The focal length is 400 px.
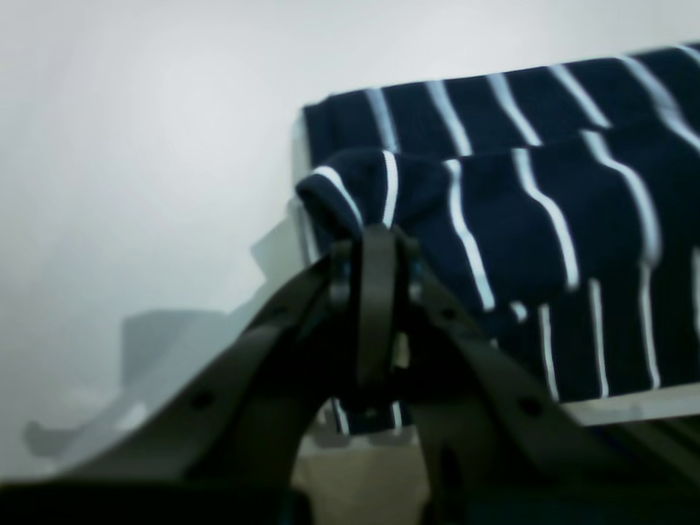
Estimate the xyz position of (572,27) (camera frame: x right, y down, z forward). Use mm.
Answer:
(113, -119, 196)

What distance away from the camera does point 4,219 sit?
21.5cm

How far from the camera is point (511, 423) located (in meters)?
0.058

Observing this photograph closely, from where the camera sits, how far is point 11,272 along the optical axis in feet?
0.716

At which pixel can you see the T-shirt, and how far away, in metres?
(605,220), 0.164 metres

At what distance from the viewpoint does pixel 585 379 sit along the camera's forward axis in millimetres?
166

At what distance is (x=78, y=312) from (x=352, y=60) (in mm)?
192

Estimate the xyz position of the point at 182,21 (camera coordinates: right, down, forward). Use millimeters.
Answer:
(-80, -115, 199)

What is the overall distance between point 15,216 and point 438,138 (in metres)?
0.216

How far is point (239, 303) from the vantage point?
0.219 meters

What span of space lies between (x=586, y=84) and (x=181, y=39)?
198mm

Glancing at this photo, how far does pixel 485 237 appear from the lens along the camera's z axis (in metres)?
0.164

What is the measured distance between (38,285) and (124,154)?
0.083 m

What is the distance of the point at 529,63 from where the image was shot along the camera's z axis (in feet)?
0.650

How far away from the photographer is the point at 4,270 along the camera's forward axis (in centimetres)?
21.8
